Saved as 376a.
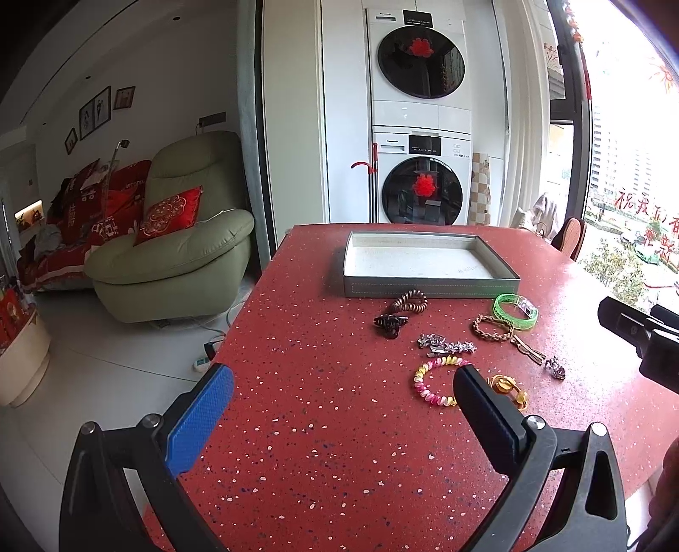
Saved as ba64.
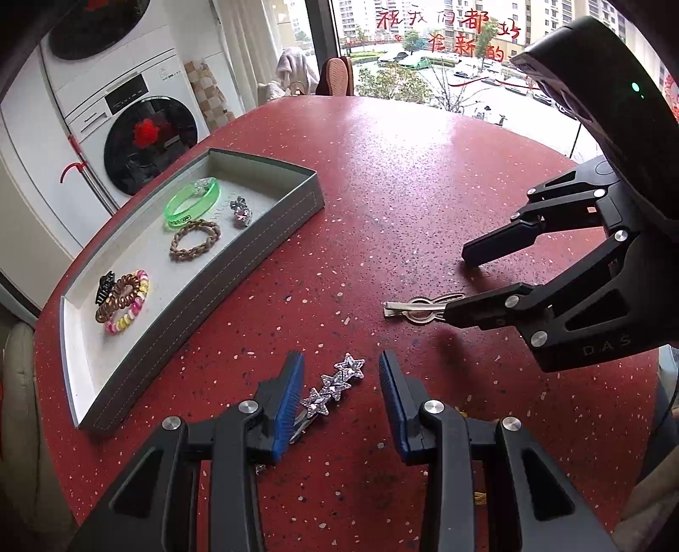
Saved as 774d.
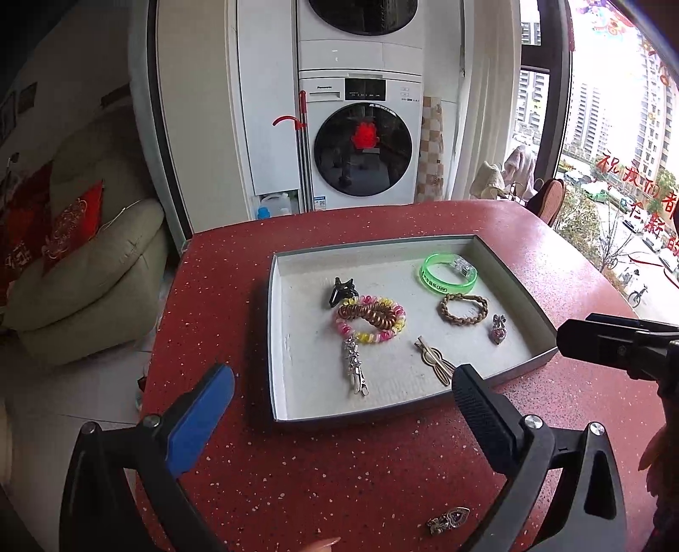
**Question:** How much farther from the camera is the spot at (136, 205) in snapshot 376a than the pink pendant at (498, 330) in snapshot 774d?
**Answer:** 1.18 m

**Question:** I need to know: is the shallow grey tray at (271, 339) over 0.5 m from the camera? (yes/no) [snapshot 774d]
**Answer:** no

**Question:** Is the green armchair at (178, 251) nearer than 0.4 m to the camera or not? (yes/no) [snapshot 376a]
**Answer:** no

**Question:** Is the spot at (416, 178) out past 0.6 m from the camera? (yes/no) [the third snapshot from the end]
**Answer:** yes

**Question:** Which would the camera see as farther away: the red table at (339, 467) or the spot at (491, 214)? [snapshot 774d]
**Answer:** the spot at (491, 214)

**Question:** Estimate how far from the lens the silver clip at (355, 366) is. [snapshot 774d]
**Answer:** 0.23 m

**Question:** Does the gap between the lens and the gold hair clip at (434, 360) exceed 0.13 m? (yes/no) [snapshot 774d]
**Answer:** yes

